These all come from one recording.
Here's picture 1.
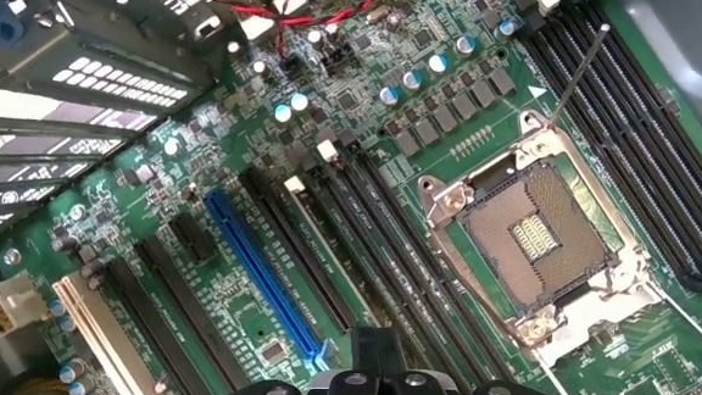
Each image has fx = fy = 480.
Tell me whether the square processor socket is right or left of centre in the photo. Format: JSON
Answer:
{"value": "right"}
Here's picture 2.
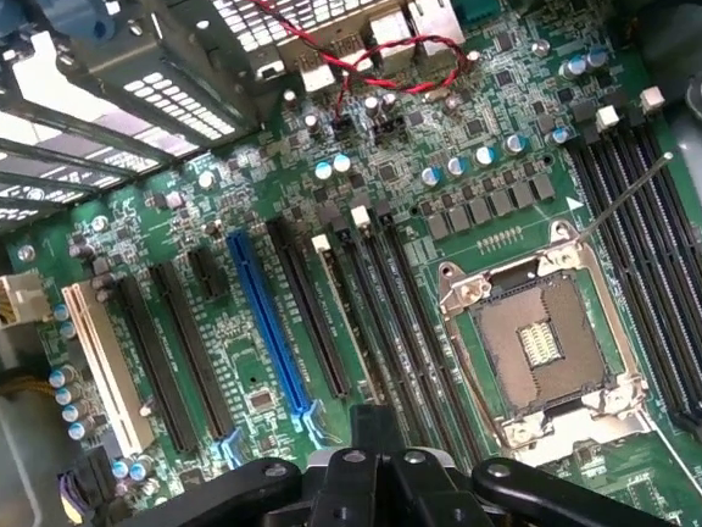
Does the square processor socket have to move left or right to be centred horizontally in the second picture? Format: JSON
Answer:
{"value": "left"}
